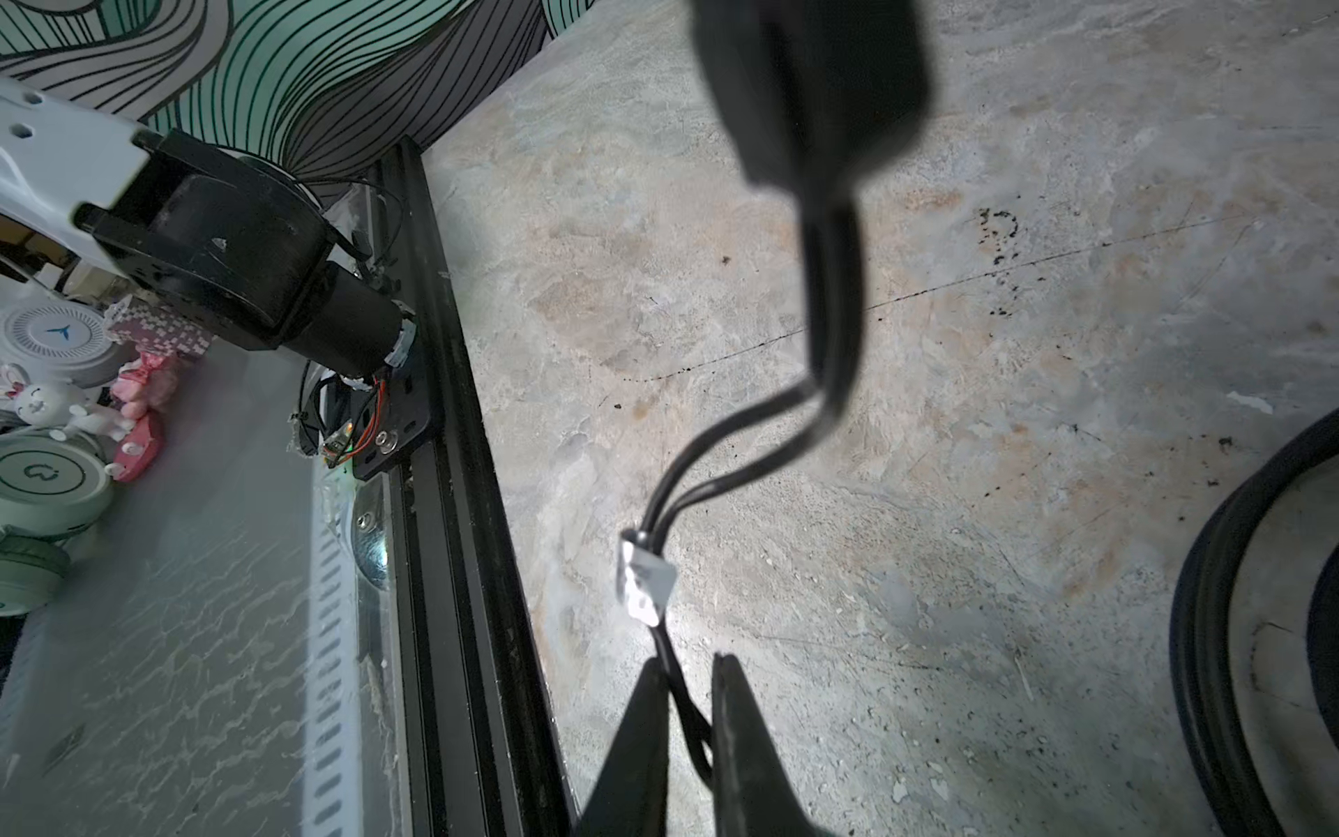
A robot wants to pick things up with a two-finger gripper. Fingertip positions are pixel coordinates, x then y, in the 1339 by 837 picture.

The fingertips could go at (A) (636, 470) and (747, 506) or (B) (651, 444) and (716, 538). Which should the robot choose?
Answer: B

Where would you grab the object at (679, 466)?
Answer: [[649, 543], [726, 432]]

